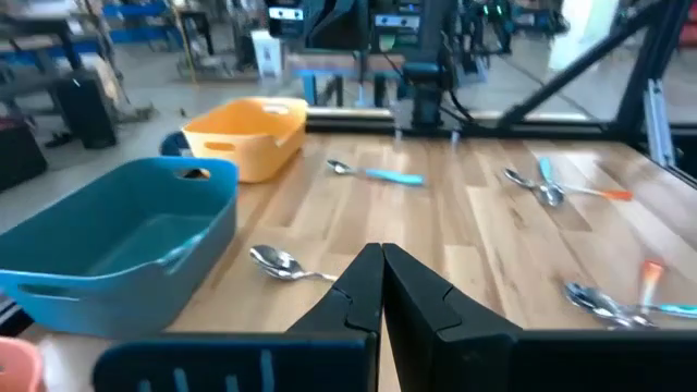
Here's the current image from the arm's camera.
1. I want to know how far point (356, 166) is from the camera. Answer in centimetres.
57.8cm.
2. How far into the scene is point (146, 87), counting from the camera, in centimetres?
451.7cm.
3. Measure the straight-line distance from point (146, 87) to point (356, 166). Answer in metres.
4.944m.
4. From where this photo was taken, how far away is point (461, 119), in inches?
27.0in.
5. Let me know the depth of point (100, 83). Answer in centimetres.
292.9cm.
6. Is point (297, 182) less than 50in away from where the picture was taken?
Yes.
